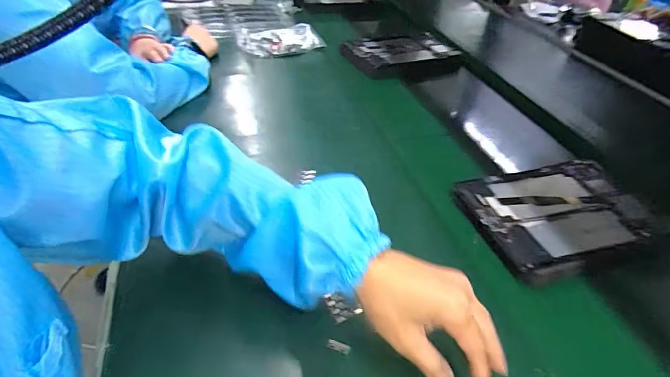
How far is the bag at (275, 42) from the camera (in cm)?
85.9
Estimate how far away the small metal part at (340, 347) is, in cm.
35.4
